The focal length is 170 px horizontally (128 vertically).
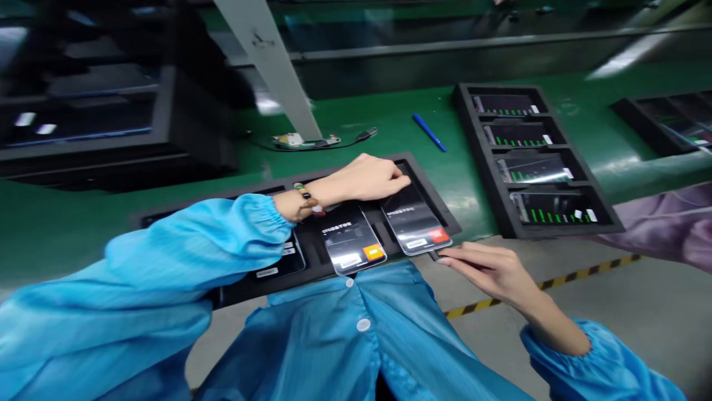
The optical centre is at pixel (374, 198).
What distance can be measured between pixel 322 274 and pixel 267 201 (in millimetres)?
169

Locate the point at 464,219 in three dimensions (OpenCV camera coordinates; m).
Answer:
(0.173, 0.053, 0.333)

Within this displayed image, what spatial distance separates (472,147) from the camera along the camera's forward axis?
384 mm

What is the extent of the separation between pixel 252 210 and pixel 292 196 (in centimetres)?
4.1

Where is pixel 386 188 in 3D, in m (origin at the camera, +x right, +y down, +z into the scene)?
(0.017, -0.018, 0.233)

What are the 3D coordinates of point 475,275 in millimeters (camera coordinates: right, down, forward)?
(134, 134, 228)

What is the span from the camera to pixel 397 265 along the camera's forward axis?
0.442 metres

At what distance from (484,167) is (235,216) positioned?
0.417 meters

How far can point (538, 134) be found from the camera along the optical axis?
39.9 cm

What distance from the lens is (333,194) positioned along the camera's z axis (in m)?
0.204

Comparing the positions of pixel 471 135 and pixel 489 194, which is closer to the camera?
pixel 489 194

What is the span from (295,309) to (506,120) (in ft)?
2.249

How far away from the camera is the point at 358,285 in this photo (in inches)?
13.24

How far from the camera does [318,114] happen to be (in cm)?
40.7

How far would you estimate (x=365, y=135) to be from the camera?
375 mm

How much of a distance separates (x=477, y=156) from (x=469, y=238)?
0.755ft

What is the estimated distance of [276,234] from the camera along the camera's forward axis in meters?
0.182

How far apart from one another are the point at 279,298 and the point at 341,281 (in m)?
0.171

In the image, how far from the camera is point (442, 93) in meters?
0.449
